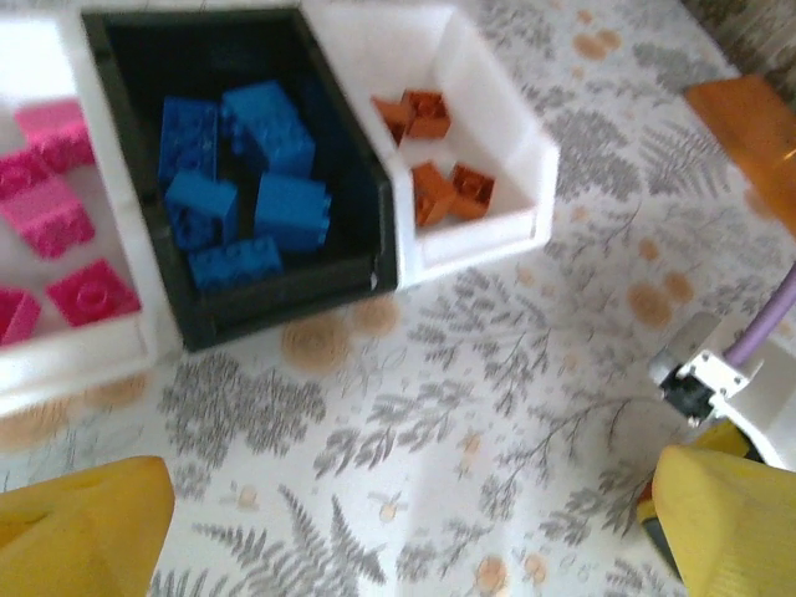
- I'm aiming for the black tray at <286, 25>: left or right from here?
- Left, that's it.
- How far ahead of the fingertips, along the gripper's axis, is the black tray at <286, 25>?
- 0.267 meters from the fingertips.
